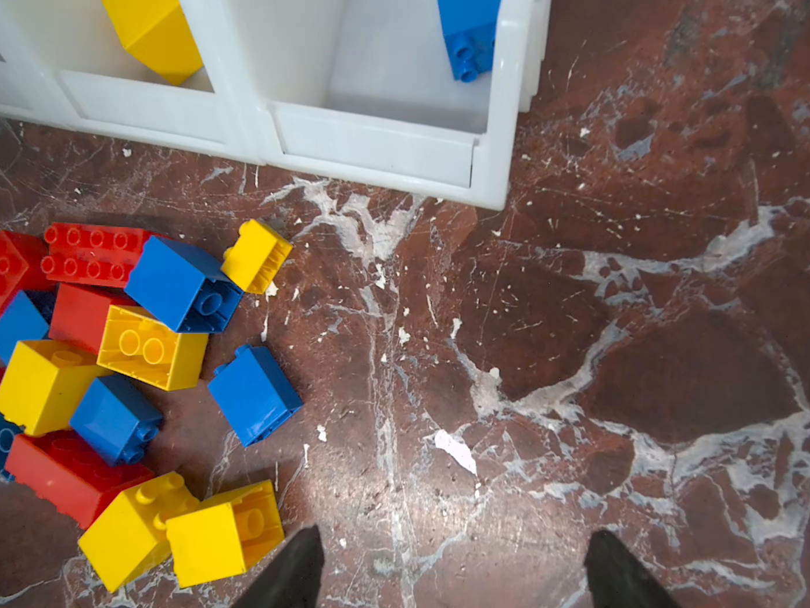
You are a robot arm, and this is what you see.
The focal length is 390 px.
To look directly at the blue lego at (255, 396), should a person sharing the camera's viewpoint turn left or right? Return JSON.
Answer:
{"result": "left"}
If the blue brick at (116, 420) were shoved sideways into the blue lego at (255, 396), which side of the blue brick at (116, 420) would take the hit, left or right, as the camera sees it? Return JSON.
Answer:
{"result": "right"}
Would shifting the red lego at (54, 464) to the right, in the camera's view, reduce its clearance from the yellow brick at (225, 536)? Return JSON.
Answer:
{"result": "yes"}
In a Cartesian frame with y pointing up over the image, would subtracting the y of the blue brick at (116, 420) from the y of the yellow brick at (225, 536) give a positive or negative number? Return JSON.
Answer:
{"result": "negative"}
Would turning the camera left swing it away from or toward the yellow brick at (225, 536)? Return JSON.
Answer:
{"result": "toward"}
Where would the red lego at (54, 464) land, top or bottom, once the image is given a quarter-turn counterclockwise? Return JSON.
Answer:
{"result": "bottom"}
